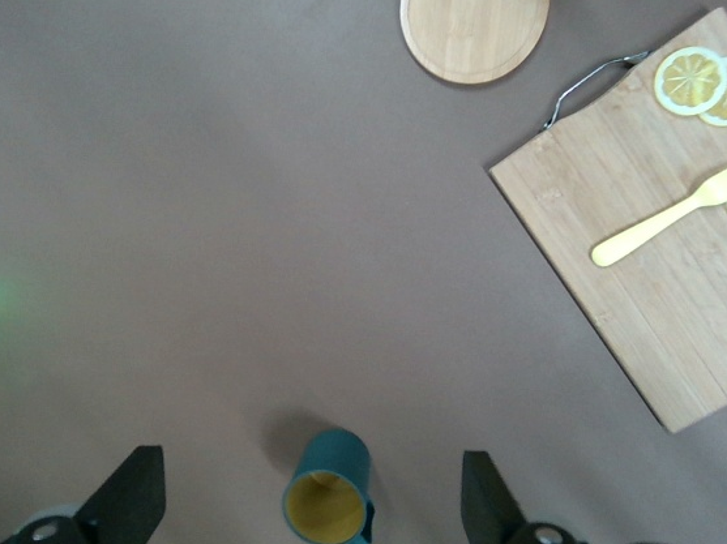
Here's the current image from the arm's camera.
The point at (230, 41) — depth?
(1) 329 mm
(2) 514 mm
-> 2
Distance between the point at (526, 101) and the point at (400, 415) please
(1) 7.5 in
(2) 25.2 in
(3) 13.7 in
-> 3
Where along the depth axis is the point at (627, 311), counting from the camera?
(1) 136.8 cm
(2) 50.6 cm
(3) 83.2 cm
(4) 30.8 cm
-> 2
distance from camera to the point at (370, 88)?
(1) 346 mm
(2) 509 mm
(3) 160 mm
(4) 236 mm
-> 2
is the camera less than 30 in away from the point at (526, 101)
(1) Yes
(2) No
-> 1
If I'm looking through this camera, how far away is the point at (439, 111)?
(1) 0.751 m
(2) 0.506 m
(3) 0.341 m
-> 2
